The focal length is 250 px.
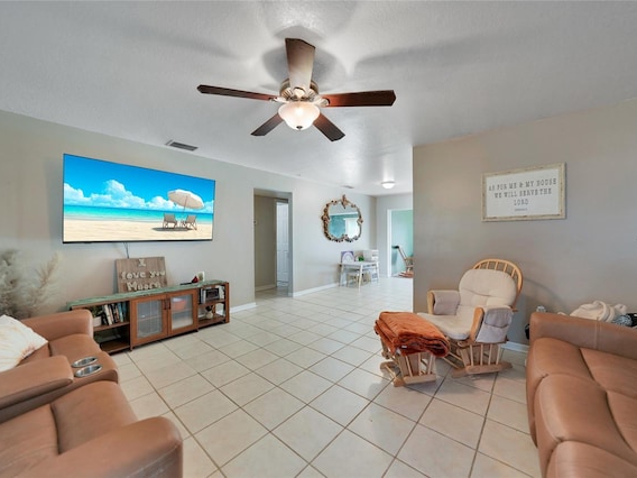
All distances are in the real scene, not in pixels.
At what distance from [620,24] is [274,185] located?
4065 mm

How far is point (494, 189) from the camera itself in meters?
2.77

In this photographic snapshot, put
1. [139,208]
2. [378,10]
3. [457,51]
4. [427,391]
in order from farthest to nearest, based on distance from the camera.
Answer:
[139,208]
[427,391]
[457,51]
[378,10]

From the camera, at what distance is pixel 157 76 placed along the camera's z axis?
6.00 feet

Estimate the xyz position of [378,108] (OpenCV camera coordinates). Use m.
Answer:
(0.54, -1.17, 2.25)

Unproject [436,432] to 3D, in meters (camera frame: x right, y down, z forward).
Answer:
(0.74, 1.21, 1.57)

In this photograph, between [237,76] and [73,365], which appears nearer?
[73,365]

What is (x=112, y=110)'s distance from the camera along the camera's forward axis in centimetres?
230

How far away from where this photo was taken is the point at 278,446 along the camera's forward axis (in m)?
1.49

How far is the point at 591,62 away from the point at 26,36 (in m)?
3.51

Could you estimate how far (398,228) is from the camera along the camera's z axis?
809cm

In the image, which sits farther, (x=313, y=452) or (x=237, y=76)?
(x=237, y=76)

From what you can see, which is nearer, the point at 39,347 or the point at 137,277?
the point at 39,347

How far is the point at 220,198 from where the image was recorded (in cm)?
385

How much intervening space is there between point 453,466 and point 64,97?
12.3 ft

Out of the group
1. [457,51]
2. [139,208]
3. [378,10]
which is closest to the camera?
[378,10]

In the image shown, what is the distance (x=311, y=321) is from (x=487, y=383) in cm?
216

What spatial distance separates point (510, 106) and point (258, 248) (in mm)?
4873

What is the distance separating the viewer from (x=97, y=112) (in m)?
2.34

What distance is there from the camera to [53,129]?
2.52 m

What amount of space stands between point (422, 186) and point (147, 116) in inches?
124

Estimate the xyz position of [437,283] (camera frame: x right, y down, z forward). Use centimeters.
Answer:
(152, 56, 319)

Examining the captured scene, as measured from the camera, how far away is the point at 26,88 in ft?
6.39
